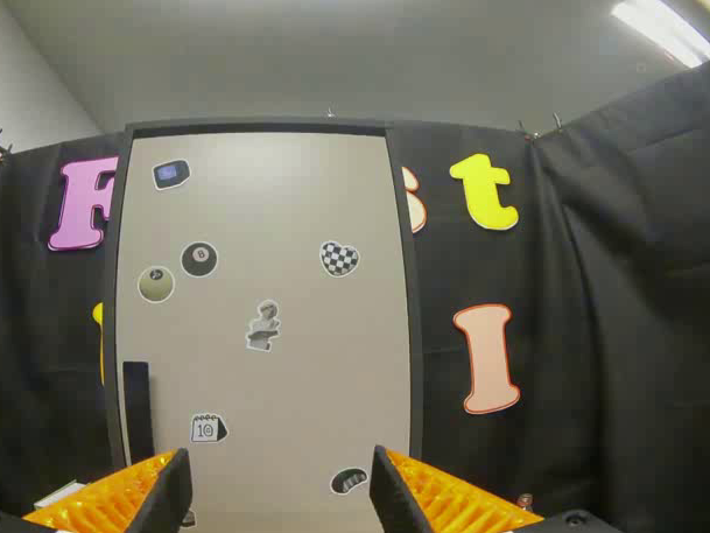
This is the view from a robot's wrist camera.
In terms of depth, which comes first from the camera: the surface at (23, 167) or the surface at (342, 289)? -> The surface at (342, 289)
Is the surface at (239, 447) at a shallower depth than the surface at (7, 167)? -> Yes
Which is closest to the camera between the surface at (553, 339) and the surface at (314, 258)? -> The surface at (314, 258)
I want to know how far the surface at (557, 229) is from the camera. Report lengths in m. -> 0.989 metres
